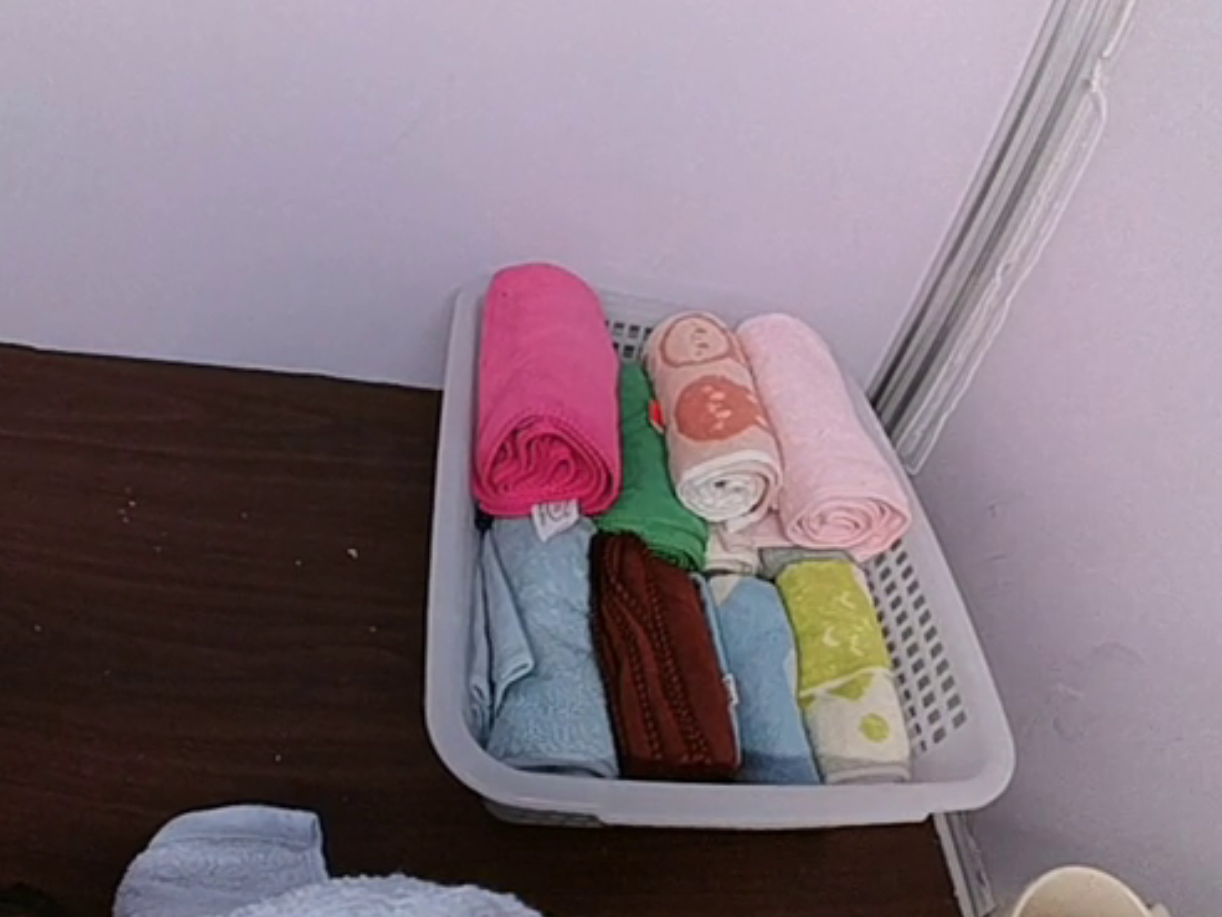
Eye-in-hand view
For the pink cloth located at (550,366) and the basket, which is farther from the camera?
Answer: the pink cloth
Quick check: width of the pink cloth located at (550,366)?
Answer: 2.7 inches
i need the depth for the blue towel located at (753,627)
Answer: 16.0 inches
